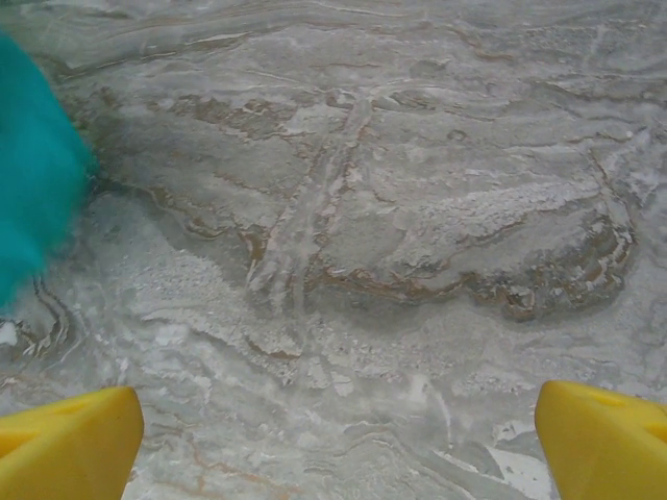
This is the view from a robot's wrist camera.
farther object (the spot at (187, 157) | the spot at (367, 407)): The spot at (187, 157)
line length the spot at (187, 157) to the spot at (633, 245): 34.2 centimeters
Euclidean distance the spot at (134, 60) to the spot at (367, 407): 40.4 centimeters
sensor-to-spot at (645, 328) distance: 24.1 centimeters
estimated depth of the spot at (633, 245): 26.3 centimeters
